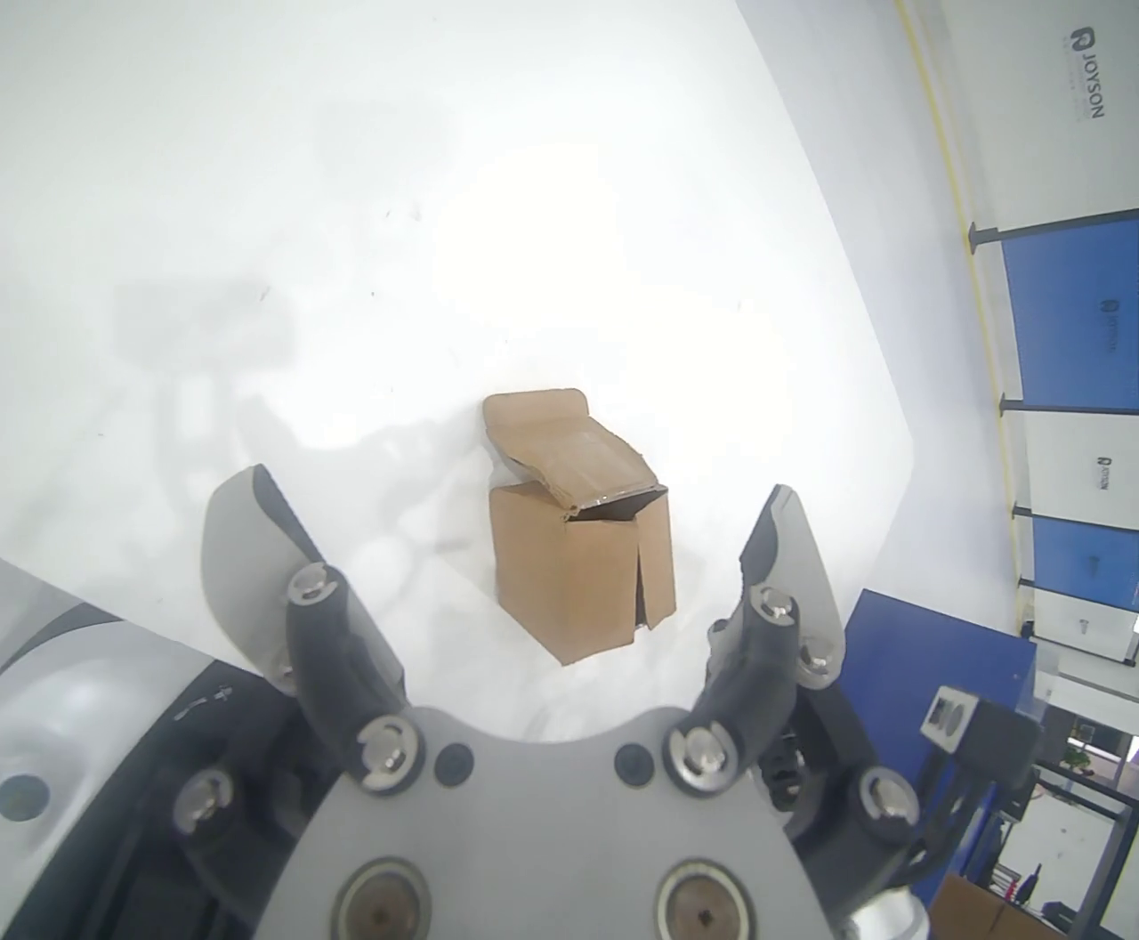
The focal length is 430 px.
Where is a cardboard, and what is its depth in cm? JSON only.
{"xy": [583, 539], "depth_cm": 21.6}
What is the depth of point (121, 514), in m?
0.180
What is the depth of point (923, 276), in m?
2.017
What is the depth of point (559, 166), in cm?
26.9
